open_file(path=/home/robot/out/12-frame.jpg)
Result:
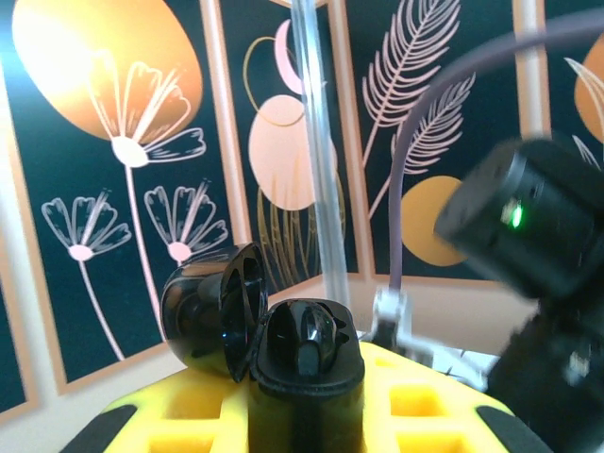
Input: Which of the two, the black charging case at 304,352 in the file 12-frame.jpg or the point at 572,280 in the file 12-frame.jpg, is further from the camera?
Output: The point at 572,280 in the file 12-frame.jpg
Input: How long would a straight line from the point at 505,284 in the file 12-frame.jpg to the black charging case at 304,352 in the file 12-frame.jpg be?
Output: 16.5 cm
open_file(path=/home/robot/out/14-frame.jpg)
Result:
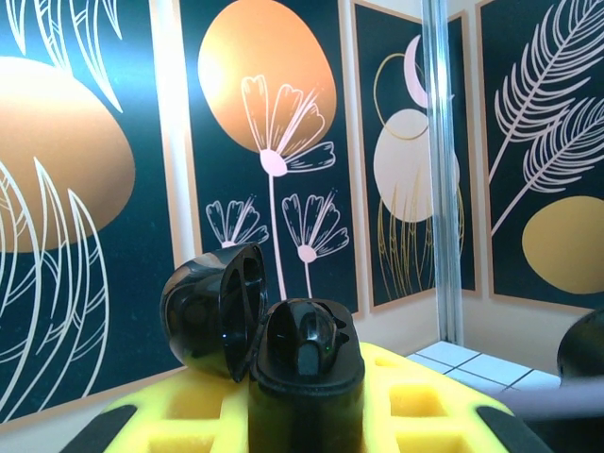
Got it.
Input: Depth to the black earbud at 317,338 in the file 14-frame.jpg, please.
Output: 6.5 cm
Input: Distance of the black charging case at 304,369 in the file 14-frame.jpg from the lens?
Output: 6.1 cm
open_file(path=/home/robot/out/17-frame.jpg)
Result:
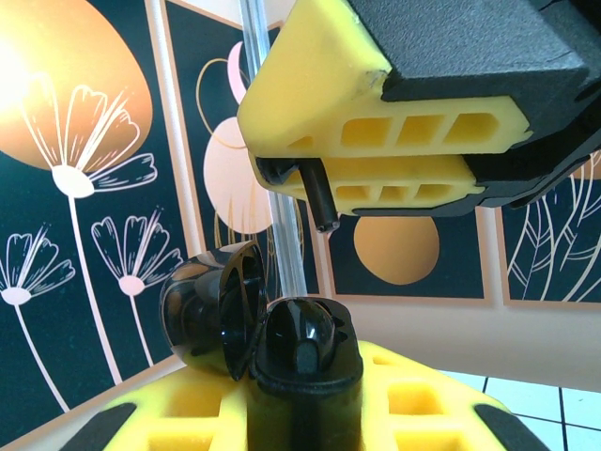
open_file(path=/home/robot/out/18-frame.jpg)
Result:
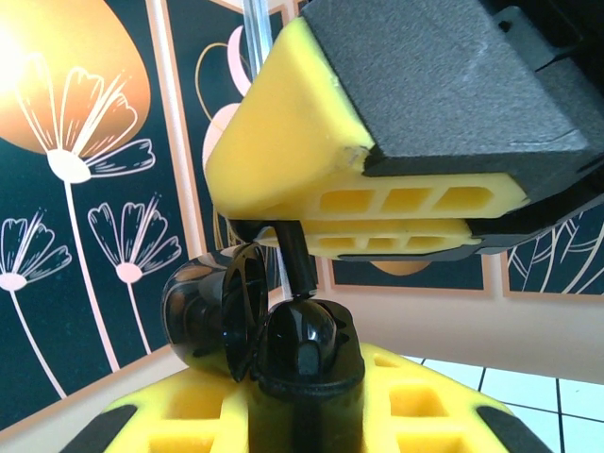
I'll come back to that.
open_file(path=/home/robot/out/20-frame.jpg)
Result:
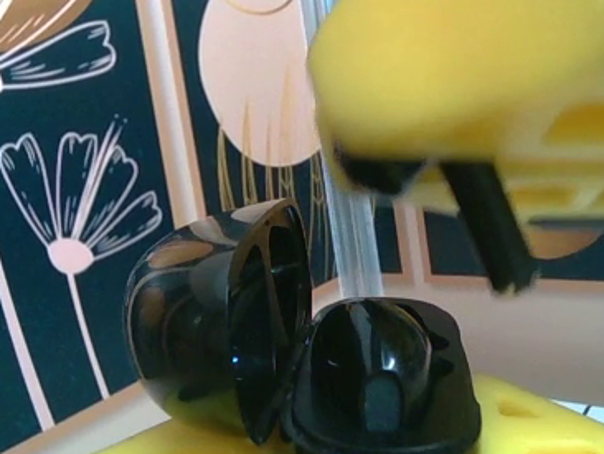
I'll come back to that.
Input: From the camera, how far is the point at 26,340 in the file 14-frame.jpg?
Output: 44.3 cm
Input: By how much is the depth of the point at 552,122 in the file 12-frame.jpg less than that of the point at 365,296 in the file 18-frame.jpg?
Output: 21.6 cm
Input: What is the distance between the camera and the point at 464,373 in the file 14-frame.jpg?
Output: 68.7 cm
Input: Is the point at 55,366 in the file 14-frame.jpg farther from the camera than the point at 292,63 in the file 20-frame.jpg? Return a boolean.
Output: False
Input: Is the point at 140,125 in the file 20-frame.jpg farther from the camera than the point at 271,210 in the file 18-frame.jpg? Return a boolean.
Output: True
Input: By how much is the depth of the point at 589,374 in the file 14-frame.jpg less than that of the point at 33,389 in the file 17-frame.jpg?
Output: 28.9 cm
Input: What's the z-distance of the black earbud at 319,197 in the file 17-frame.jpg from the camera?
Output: 9.1 cm
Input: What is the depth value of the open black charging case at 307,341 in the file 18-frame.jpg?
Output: 6.3 cm
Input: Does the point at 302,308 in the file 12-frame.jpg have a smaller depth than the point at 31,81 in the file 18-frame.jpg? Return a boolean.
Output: True
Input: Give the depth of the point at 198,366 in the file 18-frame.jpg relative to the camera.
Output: 6.9 cm
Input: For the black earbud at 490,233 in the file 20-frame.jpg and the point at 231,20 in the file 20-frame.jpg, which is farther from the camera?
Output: The point at 231,20 in the file 20-frame.jpg
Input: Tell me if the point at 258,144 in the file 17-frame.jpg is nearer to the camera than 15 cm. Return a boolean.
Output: True
